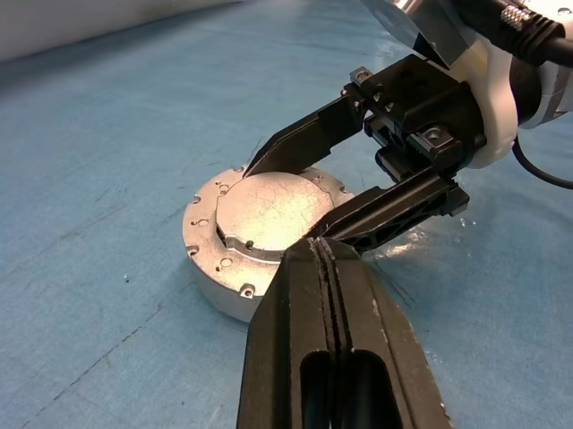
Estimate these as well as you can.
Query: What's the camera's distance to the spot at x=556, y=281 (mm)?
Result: about 196 mm
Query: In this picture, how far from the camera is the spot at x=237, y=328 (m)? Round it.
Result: about 0.17 m
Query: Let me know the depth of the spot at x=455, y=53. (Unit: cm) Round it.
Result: about 13 cm
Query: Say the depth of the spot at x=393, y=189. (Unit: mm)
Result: about 131 mm
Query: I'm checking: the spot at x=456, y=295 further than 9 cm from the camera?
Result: yep
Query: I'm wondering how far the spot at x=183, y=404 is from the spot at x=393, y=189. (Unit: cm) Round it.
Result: about 12 cm
